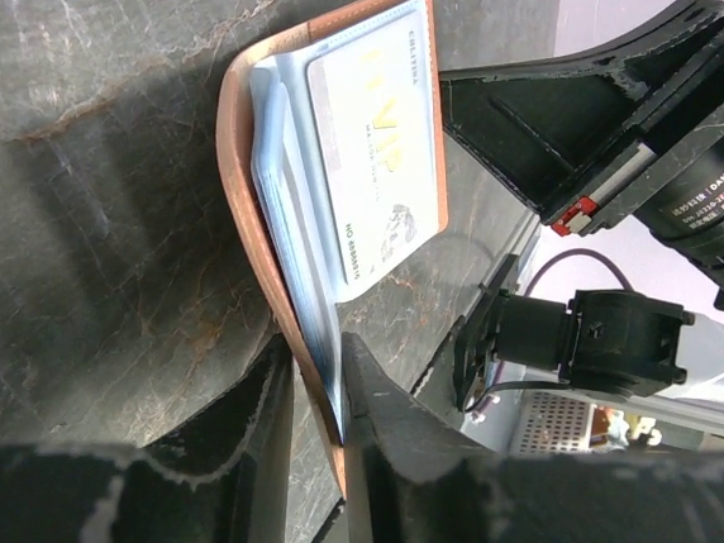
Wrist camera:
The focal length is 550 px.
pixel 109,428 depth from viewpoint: 127 millimeters
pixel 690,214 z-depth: 242 millimeters
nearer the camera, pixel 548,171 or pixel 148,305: pixel 148,305
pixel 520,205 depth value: 617 millimeters
